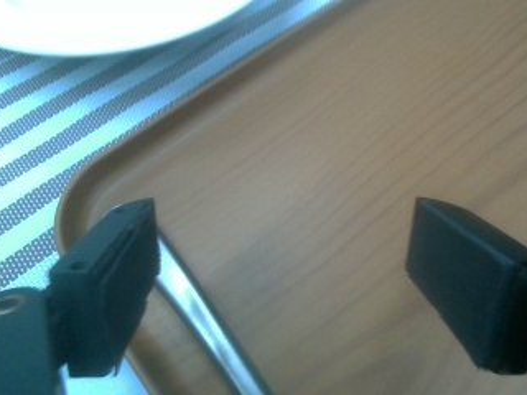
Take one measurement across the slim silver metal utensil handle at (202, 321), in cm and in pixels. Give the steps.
True size ≈ 1.0 cm
Opposite edges: (192, 329), (215, 313)
Size in pixels = √((215 − 192)² + (329 − 313)²) = 28 px
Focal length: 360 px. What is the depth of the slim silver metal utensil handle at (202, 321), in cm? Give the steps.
Depth = focal length × true size ÷ size in pixels = 360 × 1.0 ÷ 28 = 12.9 cm
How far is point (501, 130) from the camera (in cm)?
17.4
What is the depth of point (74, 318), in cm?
6.1
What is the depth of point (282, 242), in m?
0.151
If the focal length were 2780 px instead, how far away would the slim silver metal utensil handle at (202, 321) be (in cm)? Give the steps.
Depth = focal length × true size ÷ size in pixels = 2780 × 1.0 ÷ 28 = 99.3 cm
